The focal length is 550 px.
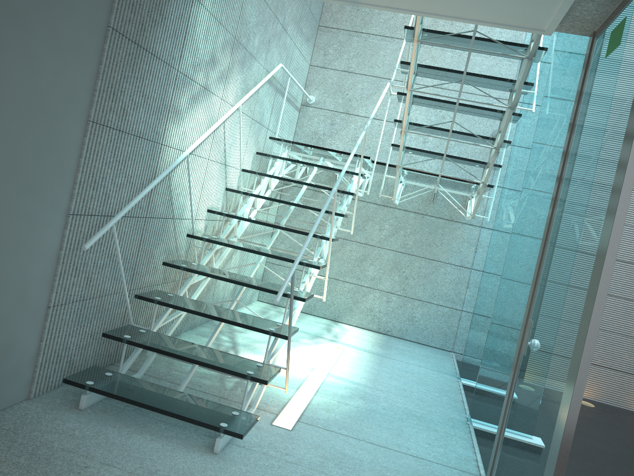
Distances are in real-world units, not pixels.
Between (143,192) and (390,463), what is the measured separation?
68.1 inches

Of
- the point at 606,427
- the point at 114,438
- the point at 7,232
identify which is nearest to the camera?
the point at 7,232

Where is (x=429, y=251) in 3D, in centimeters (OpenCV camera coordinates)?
(108, 31, 524)

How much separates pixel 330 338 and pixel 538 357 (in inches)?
110

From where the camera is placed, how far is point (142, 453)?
2.10 m

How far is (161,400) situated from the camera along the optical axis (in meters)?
2.37

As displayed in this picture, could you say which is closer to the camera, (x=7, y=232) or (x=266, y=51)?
(x=7, y=232)

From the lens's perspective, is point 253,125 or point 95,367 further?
point 253,125

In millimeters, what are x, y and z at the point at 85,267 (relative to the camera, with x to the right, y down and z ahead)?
(-1062, 222, 2514)

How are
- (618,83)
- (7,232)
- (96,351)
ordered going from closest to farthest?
(618,83), (7,232), (96,351)

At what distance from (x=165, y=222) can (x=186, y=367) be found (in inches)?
33.2

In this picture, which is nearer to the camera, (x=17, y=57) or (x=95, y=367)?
(x=17, y=57)

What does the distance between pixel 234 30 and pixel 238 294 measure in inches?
66.8

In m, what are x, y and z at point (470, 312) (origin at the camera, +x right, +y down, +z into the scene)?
(1.23, 0.75, 4.40)

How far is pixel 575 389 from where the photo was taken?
5.07 ft

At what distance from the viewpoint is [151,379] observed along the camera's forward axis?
2.86 metres

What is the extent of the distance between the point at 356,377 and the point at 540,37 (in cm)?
236

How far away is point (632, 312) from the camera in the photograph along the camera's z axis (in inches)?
187

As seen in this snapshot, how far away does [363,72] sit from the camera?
5388 mm

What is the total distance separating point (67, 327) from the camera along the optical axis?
249 cm

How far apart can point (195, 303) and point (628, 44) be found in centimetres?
225

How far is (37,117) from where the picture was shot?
203 cm

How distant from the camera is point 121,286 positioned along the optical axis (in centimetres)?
287
